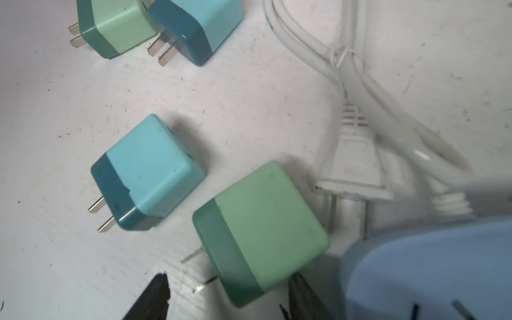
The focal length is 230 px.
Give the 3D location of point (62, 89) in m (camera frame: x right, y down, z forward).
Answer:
(-0.149, -0.051, 0.161)

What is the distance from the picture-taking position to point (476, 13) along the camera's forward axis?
0.435 ft

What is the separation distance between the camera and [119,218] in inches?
4.11

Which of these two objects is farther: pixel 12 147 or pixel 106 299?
pixel 12 147

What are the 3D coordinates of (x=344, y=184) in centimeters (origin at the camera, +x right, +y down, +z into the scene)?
(3.8, 1.0, 10.8)

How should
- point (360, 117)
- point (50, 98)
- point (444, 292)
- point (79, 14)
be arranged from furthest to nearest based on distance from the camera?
point (50, 98)
point (79, 14)
point (360, 117)
point (444, 292)

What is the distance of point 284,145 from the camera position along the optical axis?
12.9cm

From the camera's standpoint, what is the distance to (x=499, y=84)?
0.406 ft

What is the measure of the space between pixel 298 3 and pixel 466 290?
0.153 meters

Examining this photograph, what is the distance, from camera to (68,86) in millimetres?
161

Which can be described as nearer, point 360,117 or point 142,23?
point 360,117

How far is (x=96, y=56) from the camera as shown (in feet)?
0.537

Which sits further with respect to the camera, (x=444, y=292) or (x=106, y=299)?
(x=106, y=299)

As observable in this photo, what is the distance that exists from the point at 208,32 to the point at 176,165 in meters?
0.077

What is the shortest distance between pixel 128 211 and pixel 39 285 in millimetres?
89

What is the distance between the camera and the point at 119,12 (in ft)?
0.448

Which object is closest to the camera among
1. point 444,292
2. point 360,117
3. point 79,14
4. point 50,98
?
point 444,292

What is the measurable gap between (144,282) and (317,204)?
10.1 cm

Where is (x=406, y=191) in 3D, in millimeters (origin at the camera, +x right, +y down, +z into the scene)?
(69, 13, 118)

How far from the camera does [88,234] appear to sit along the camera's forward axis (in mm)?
132

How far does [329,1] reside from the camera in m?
0.146

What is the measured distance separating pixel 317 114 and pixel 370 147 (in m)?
0.033

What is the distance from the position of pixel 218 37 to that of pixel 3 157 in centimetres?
18.2
